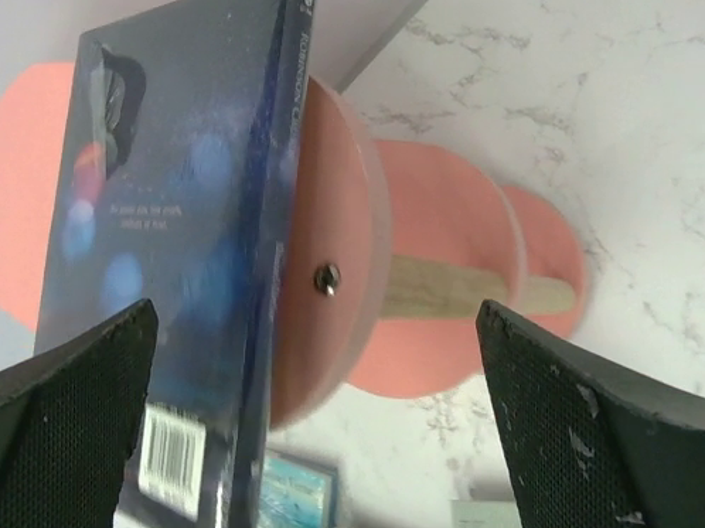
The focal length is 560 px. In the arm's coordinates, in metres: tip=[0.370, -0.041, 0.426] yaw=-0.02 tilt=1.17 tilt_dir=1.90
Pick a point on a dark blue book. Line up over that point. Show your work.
Dark blue book: pixel (181, 247)
Spot straight below the gripper: (623, 325)
Offset right in the picture: about -0.080 m
Offset up in the picture: about 0.027 m
Picture right, in the arm's axes = (cos(yaw), sin(yaw)) = (cos(-0.02), sin(-0.02)) = (1.000, -0.020)
Picture up, in the arm's axes = (-sin(yaw), cos(yaw)) = (0.020, 1.000)
Move = offset right * picture right + offset up * picture up = -0.080 * (1.000, -0.020) + 0.027 * (0.020, 1.000) = (-0.079, 0.029) m
New position = tip + move = (0.370, -0.041) + (-0.079, 0.029) = (0.291, -0.012) m
Distance to move = sqrt((-0.079)^2 + 0.029^2) = 0.084 m
Lined up to begin with (within 0.02 m)? 0.084 >= 0.02, so no
